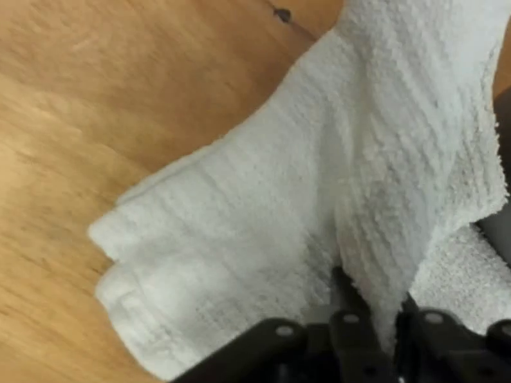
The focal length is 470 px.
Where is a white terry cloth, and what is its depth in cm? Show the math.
Location: (351, 179)
Opposite edges: (112, 210), (497, 155)
Span in the image = √((497 - 112)² + (210 - 155)²) = 389 px
True span ≈ 13.3 cm
Depth = focal length × true span / span in the image = 470 × 13.3 / 389 = 16.1 cm
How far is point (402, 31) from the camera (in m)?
0.140
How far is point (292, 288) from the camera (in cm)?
17.1
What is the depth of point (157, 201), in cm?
16.8
